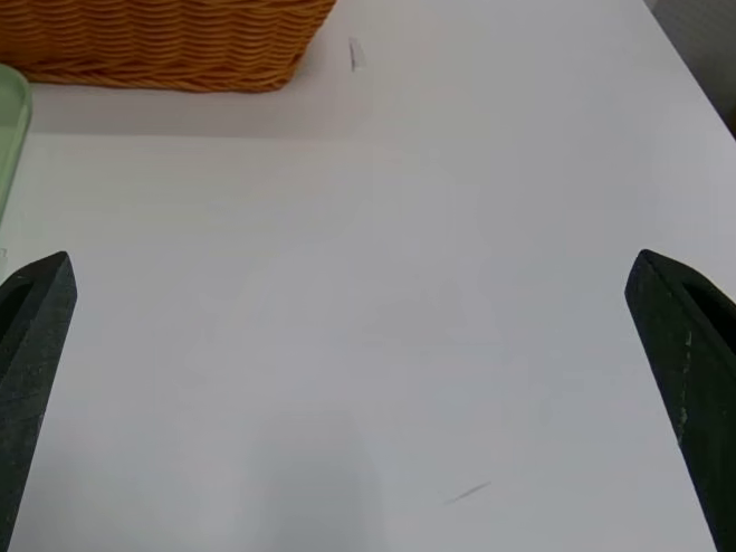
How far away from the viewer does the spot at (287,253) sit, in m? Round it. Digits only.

0.34

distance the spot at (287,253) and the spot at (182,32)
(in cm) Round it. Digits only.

13

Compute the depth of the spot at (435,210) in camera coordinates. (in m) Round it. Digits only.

0.38

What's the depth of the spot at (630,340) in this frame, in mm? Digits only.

341

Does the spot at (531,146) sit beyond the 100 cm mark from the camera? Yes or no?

no

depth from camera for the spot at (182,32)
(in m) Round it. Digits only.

0.37

